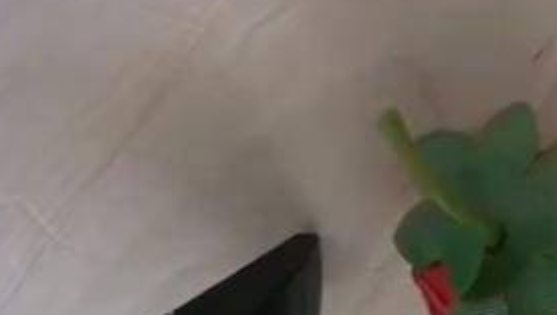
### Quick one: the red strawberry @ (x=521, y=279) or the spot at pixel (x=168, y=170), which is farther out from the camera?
The spot at pixel (x=168, y=170), I'd say.

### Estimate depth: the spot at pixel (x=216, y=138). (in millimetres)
112 millimetres from the camera.

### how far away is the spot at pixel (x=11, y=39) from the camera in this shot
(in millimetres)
Approximately 109 millimetres.

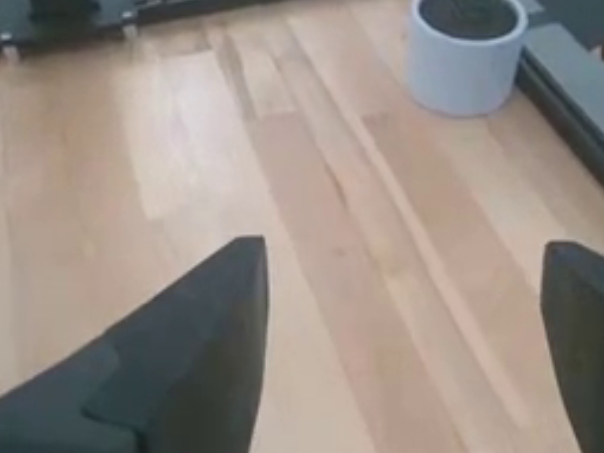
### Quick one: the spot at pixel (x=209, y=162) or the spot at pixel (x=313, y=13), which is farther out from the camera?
The spot at pixel (x=313, y=13), I'd say.

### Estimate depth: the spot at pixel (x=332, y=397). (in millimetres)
469 millimetres from the camera.

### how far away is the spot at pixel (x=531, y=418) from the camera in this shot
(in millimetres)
Approximately 456 millimetres.

